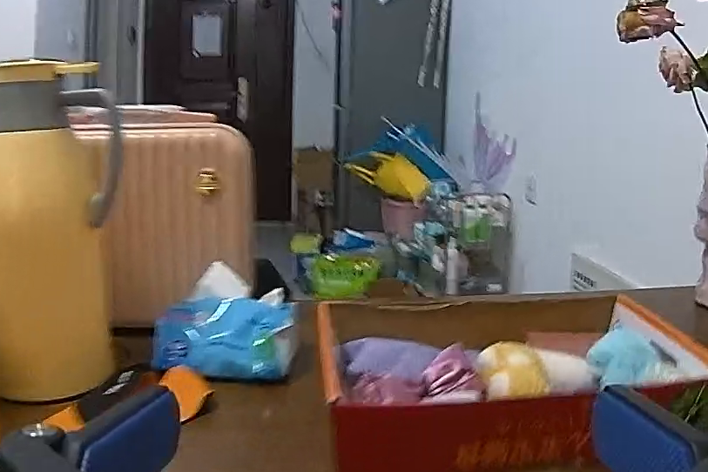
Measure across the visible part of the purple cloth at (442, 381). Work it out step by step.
True span ≈ 4.8 cm
Opposite edges: (423, 390), (474, 369)
Span in pixels = √((474 - 423)² + (390 - 369)²) = 55 px
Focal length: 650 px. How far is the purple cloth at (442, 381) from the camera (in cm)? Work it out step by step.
Depth = focal length · true span / span in pixels = 650 · 4.8 / 55 = 56.7 cm
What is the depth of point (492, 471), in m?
0.461
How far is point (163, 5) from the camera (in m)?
4.609
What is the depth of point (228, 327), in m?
0.620
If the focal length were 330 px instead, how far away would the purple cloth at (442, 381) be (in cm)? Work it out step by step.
Depth = focal length · true span / span in pixels = 330 · 4.8 / 55 = 28.8 cm
